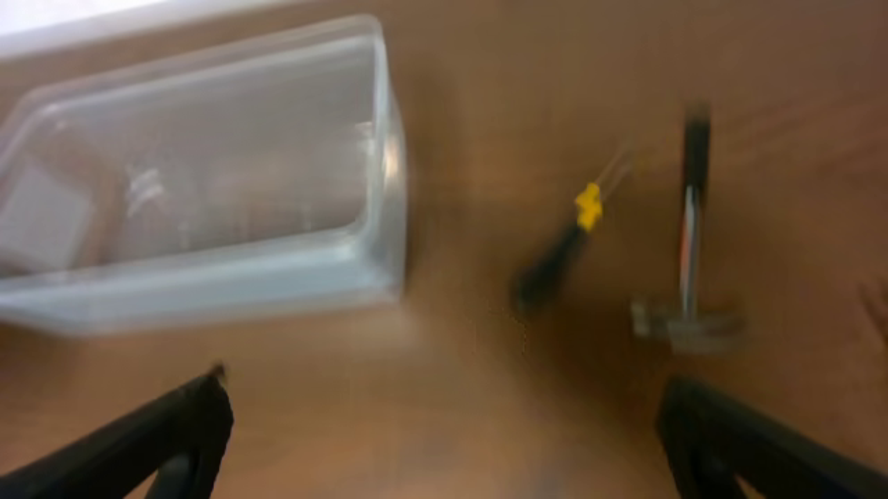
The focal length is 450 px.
If the hammer at [701, 333] were slid to the container at [219, 150], which way would it move in the image, down or up? up
The gripper should line up with the hammer at [701, 333]; which way should it move sideways? right
In the camera image, which side of the container at [219, 150] is the gripper on: left or right? right
To be at the container at [219, 150], must the hammer at [701, 333] go farther from the camera or closer to it? farther
